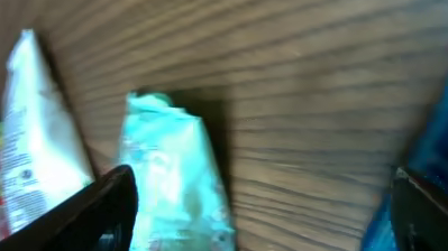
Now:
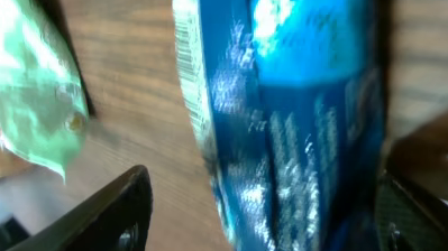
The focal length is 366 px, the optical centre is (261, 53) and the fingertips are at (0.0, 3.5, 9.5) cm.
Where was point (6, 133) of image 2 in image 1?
out of view
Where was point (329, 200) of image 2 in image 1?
out of view
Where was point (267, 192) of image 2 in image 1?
out of view
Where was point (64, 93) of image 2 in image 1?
[217, 242]
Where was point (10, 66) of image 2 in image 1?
[178, 218]
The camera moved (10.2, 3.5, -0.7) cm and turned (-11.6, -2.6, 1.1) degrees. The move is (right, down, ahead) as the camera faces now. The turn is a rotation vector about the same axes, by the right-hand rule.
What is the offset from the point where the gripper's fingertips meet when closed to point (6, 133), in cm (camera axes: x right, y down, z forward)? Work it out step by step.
Same point in image 1: out of view, so can't triangulate
Estimated depth ≈ 19.4 cm
Right of the camera ≈ -13.7 cm
Down from the camera ≈ 4.4 cm
Offset = (right, down, depth) − fingertips = (-13.7, 4.4, 19.4) − (0.0, 3.5, 9.5) = (-13.7, 0.9, 9.9) cm
Between the fingers? no
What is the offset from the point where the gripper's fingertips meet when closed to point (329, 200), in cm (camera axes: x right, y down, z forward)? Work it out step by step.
Same point in image 1: out of view, so can't triangulate
Estimated depth ≈ 7.7 cm
Right of the camera = (x − centre x) × depth ÷ focal length = (329 − 261) × 7.7 ÷ 366 = 1.4 cm
Down from the camera = (y − centre y) × depth ÷ focal length = (200 − 53) × 7.7 ÷ 366 = 3.1 cm
Offset = (right, down, depth) − fingertips = (1.4, 3.1, 7.7) − (0.0, 3.5, 9.5) = (1.4, -0.4, -1.8) cm
Between the fingers? maybe
